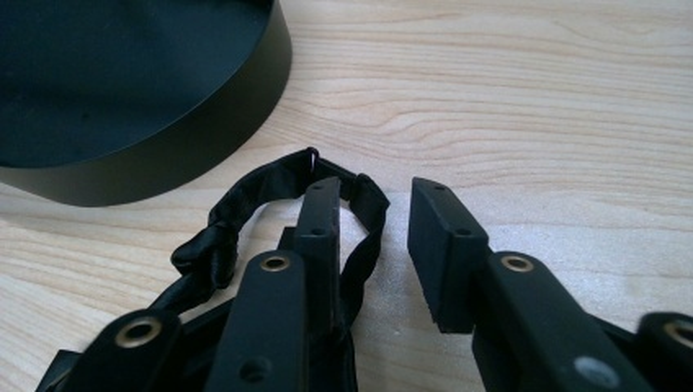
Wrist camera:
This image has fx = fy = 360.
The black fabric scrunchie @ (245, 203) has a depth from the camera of 107 mm.
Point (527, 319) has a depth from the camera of 56 mm.
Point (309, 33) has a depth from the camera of 185 mm.
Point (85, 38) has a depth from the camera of 208 mm.
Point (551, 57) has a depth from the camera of 157 mm.
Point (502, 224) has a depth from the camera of 122 mm.
